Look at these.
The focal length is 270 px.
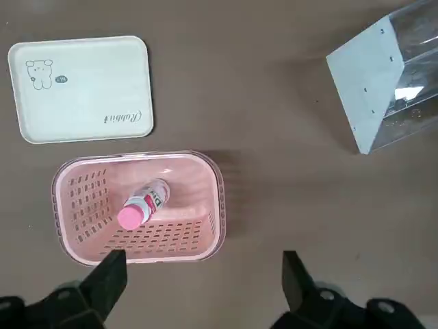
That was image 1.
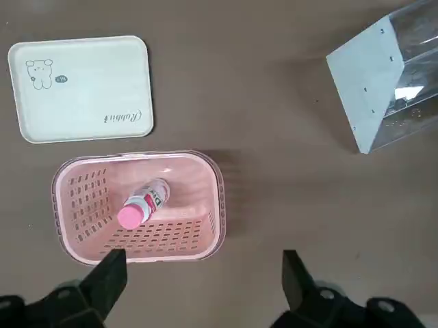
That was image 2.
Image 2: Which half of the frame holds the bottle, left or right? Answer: Left.
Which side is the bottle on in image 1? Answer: Left.
